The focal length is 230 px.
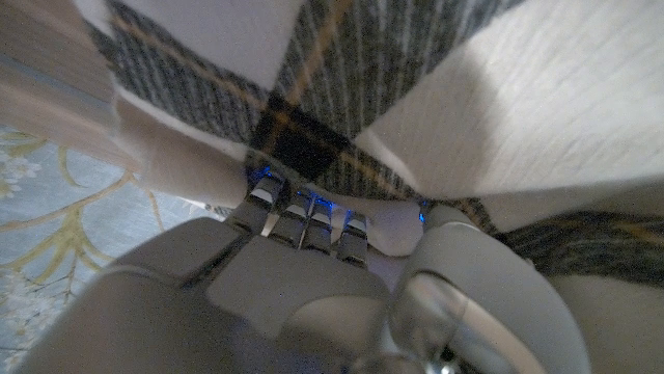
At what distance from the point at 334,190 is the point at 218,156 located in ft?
0.203

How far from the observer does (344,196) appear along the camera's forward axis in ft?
0.391

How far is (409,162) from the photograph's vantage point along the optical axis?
0.312 feet

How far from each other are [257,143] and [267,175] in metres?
0.017

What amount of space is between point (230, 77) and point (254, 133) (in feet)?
0.076

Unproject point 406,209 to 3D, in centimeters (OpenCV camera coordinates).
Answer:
(3.5, 0.7, 11.5)

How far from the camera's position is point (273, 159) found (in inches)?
4.41

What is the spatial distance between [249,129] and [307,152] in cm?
2.7

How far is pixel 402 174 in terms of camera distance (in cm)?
10.0

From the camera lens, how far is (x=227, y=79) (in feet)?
0.280

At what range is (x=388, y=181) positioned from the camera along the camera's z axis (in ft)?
0.344

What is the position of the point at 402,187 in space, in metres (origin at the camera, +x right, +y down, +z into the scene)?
(0.030, -0.003, 0.105)

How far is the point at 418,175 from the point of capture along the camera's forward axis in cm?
9.8

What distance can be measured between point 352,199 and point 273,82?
62 mm

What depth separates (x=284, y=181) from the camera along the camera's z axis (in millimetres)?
120

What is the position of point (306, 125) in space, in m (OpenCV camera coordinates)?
(-0.012, -0.027, 0.095)

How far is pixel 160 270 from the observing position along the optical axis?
0.176 feet
